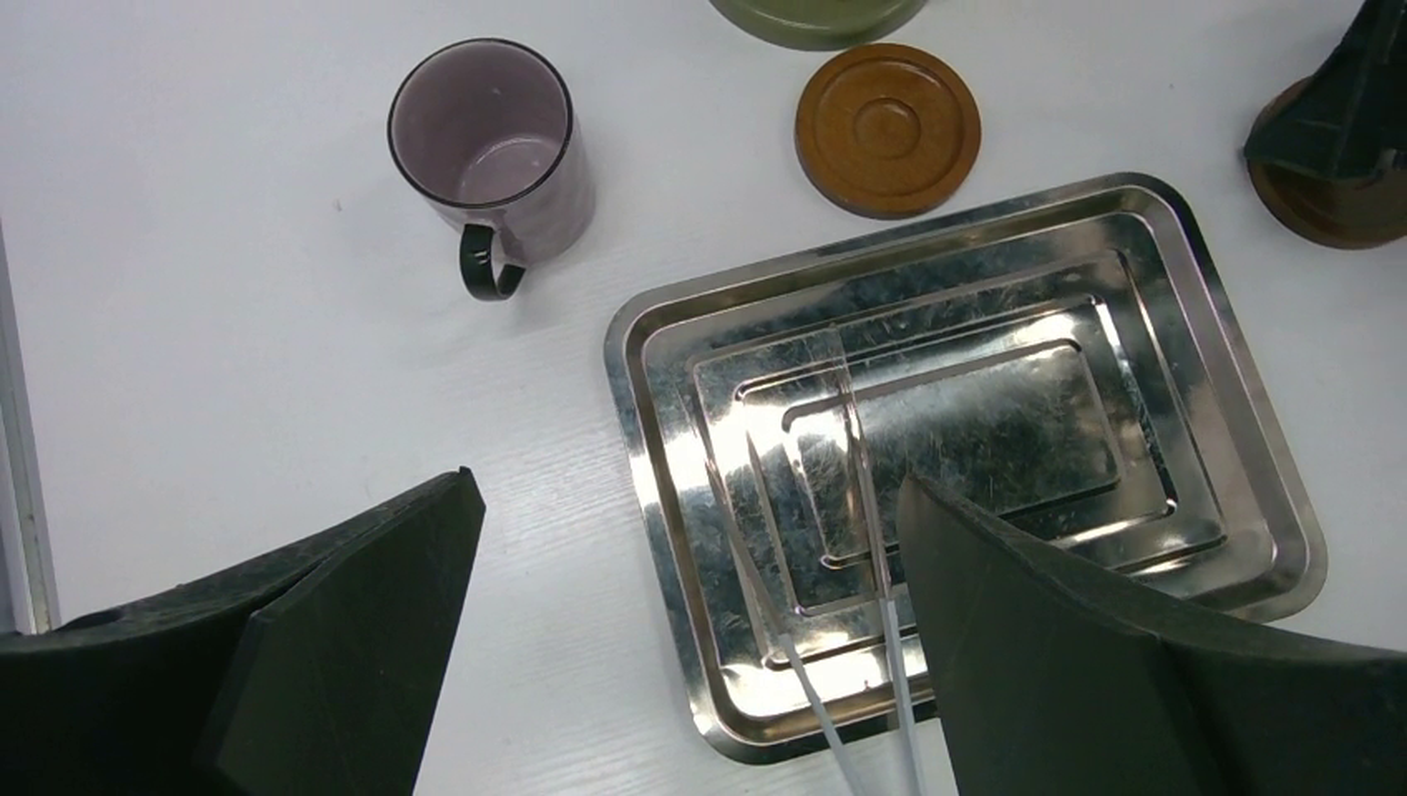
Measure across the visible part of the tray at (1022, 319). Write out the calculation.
True span ≈ 34.7 cm
Edge pixels: (651, 541), (1262, 384)
Apparent span = √((1262 − 651)² + (541 − 384)²) = 631 px
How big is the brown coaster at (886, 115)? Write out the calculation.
True span ≈ 10.8 cm
Edge pixels: (797, 131), (979, 131)
Apparent span = 979 − 797 = 182 px
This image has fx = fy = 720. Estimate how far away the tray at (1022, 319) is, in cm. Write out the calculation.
Distance = focal length × true span / apparent span = 720 × 34.7 / 631 = 39.6 cm
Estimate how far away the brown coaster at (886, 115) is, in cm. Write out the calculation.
Distance = focal length × true span / apparent span = 720 × 10.8 / 182 = 42.7 cm
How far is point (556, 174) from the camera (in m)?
0.339
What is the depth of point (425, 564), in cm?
12.0
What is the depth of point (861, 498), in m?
0.392
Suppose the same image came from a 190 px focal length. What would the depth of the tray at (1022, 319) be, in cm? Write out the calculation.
Distance = focal length × true span / apparent span = 190 × 34.7 / 631 = 10.4 cm
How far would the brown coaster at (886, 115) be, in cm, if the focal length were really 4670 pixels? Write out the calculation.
Distance = focal length × true span / apparent span = 4670 × 10.8 / 182 = 277.1 cm
